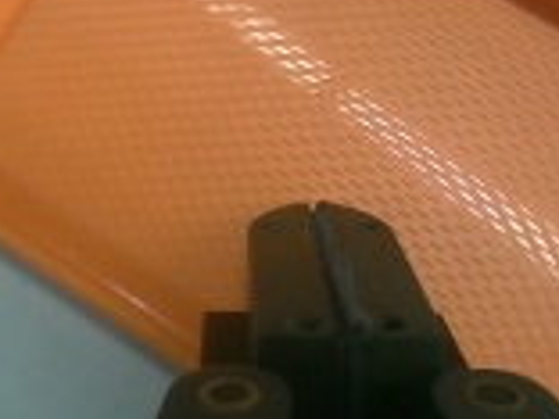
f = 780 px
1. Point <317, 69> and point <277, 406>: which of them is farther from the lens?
point <317, 69>
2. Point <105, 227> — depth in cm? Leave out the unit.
11.8
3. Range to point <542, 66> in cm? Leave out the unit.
10.6
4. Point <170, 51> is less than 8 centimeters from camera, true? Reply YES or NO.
NO.
